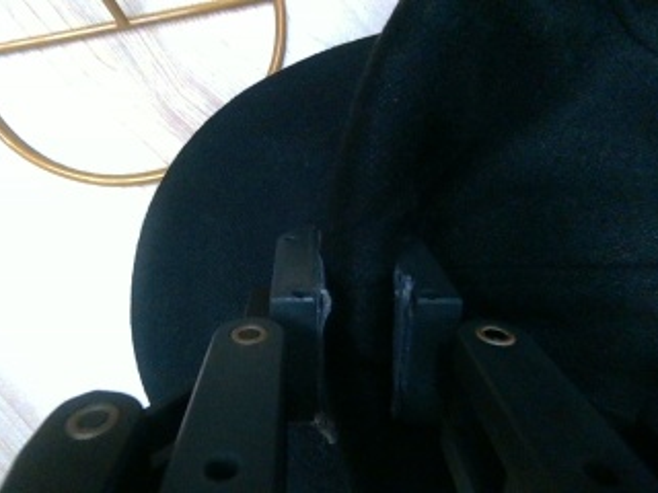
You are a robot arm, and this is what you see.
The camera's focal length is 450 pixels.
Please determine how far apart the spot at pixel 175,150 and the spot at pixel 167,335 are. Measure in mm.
101 mm

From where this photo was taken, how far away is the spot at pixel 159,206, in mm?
158 mm

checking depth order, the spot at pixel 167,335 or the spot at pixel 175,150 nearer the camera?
The spot at pixel 167,335

